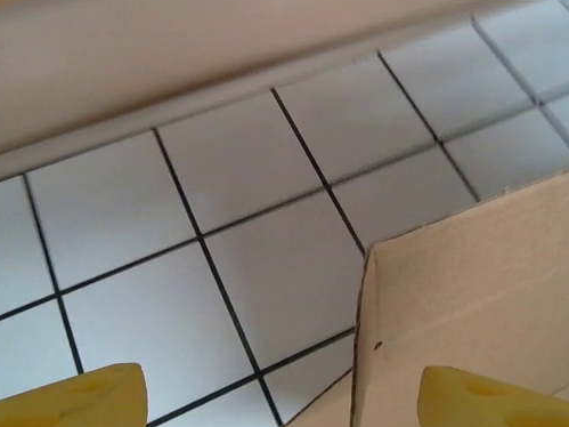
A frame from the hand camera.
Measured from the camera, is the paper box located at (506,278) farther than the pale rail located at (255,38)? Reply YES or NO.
NO

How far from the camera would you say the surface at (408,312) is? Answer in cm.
approximately 12.5 cm

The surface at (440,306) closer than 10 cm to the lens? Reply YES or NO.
NO

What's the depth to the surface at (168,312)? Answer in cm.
approximately 29.2 cm

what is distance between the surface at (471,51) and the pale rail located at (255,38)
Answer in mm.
approximately 192 mm

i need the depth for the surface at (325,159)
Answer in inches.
approximately 13.6 in

